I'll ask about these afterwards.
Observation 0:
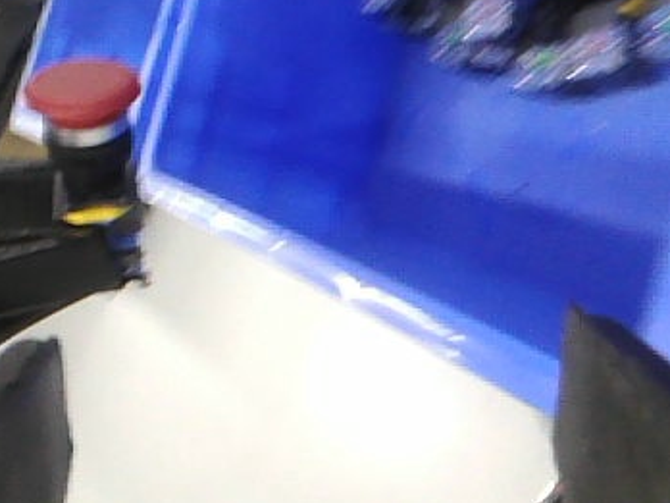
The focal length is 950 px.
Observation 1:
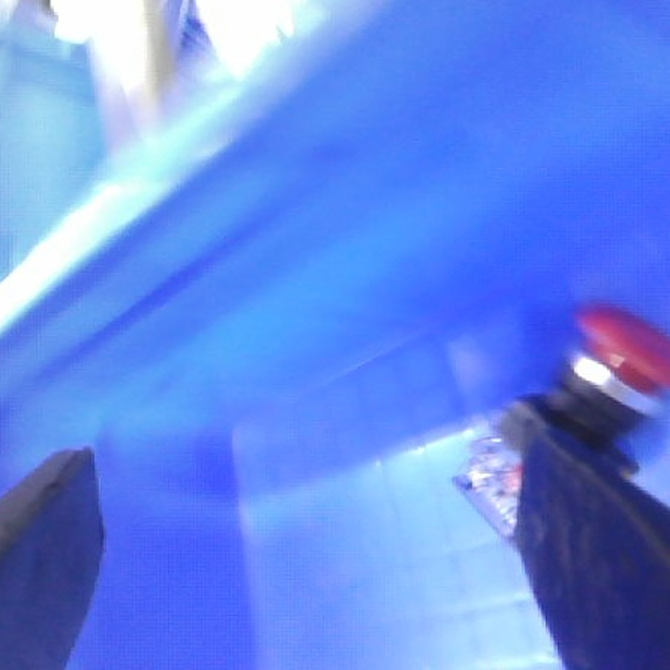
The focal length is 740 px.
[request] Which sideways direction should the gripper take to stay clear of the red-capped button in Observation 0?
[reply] right
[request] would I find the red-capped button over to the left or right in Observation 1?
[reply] right
